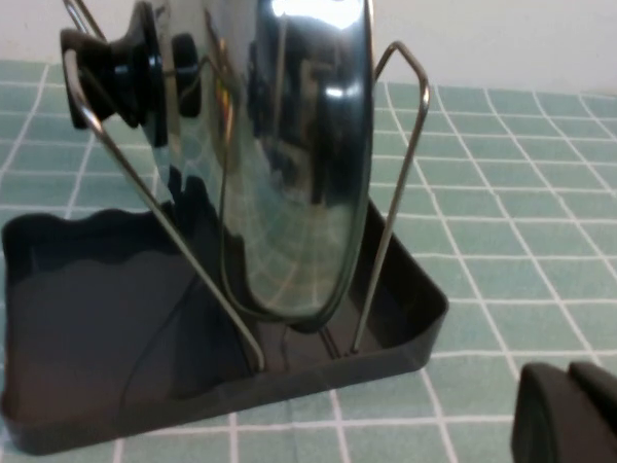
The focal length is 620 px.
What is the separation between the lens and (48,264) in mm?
361

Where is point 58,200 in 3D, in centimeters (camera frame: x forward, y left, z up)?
(40.6, 16.1, 2.0)

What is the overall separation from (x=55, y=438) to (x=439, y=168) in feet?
1.138

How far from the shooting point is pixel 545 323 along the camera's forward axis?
378mm

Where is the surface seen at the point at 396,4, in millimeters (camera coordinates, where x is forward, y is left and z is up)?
(556, -78, 200)

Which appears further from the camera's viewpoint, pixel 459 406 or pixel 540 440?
pixel 459 406

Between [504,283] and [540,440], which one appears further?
[504,283]

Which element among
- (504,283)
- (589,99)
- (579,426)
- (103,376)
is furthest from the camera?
(589,99)

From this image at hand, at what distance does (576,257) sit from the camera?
435 mm

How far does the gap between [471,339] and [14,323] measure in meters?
0.249

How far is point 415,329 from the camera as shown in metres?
0.356

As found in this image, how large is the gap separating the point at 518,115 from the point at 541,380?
531 millimetres

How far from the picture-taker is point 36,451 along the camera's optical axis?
0.272 meters

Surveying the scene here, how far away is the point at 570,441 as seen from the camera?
0.086 meters

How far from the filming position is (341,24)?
18.0 cm

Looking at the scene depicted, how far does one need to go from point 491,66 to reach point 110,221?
40.5 cm

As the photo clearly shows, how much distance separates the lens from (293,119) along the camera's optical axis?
19.1cm

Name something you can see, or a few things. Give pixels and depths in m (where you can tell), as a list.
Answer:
- lid (287, 145)
- rack (92, 289): 0.351 m
